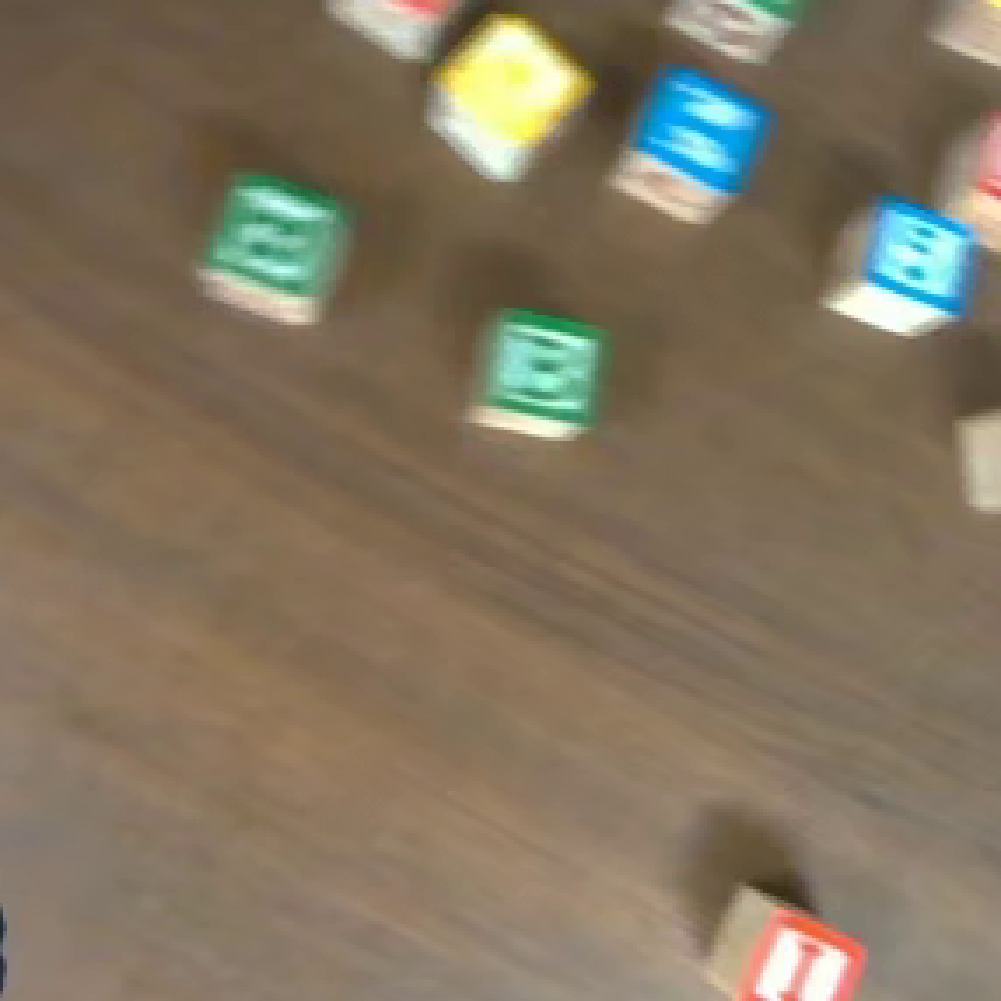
Measured side to side, is the green cube at pixel (540, 351) larger than 8 centimeters? Yes or no?
No
